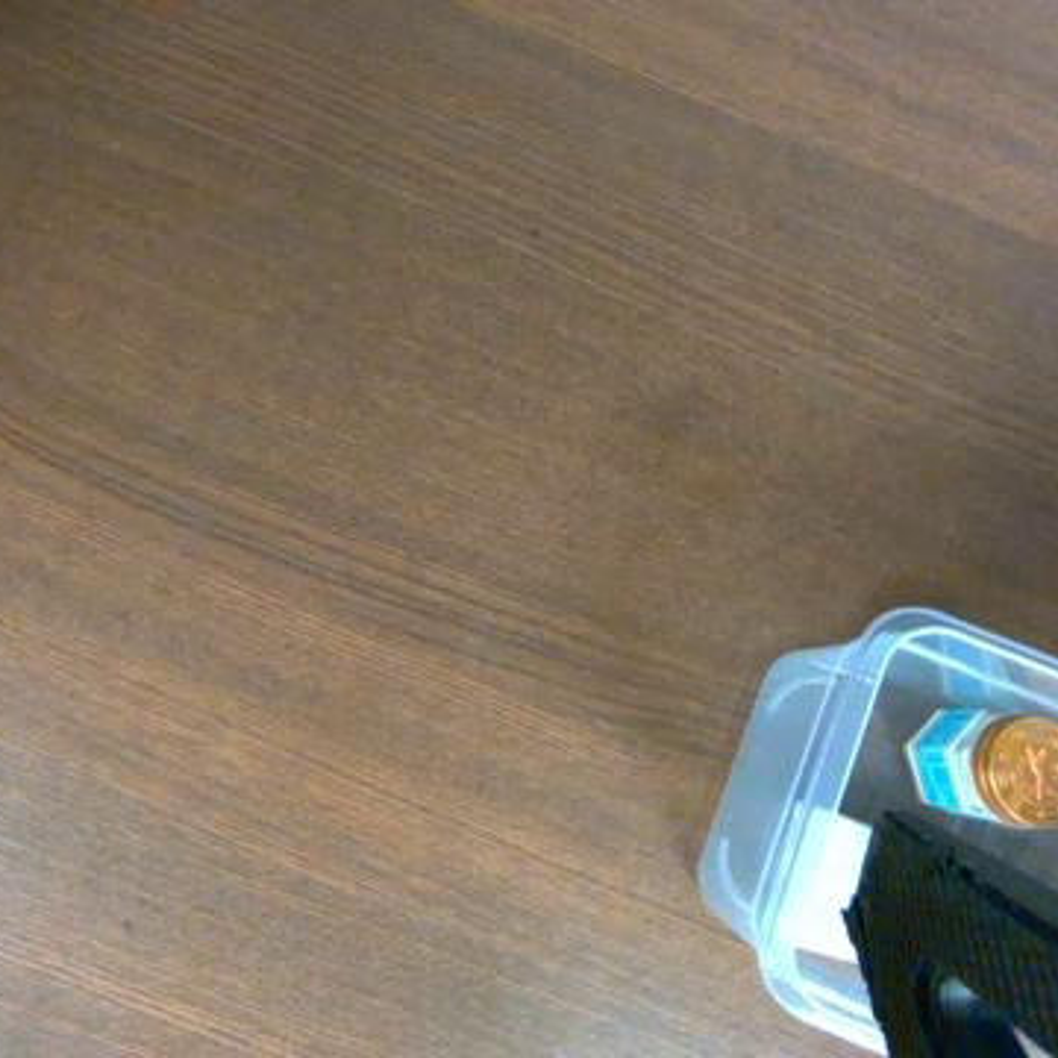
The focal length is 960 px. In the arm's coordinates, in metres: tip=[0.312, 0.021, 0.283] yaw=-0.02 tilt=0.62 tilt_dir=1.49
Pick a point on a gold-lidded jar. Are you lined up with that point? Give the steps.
Gold-lidded jar: at (1033, 777)
Going straight down, the gripper lands at: (369, 731)
Gap right in the picture ~ 0.237 m
Gap up in the picture ~ -0.012 m
Picture right, in the arm's axes = (cos(yaw), sin(yaw)) = (cos(-0.02), sin(-0.02)) = (1.000, -0.020)
Picture up, in the arm's axes = (-sin(yaw), cos(yaw)) = (0.020, 1.000)
Move = gap right * picture right + gap up * picture up = 0.237 * (1.000, -0.020) + (-0.012) * (0.020, 1.000) = (0.237, -0.017) m
Target = tip + move = (0.312, 0.021) + (0.237, -0.017) = (0.549, 0.004) m
Distance to move = sqrt(0.237**2 + (-0.017)**2) = 0.238 m
Lined up (within 0.02 m)? 0.238 >= 0.02, so no
